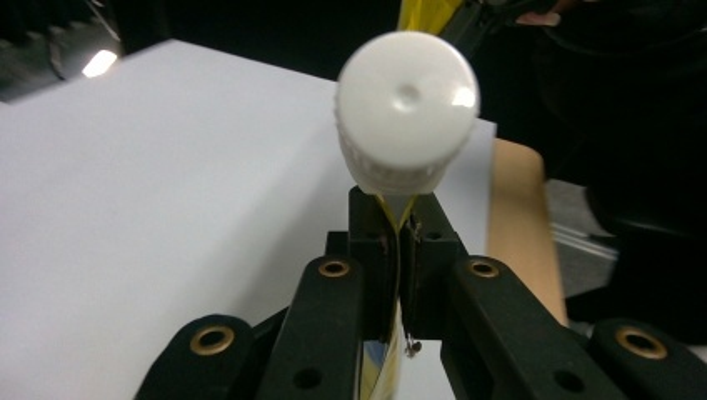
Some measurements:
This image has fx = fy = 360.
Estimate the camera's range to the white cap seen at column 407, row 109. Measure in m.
0.063m

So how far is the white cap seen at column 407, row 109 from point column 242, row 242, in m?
0.242m

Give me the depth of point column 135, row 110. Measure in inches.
15.7in

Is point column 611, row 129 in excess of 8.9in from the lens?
Yes

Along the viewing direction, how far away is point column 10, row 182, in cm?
29.4cm

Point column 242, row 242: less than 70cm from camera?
Yes

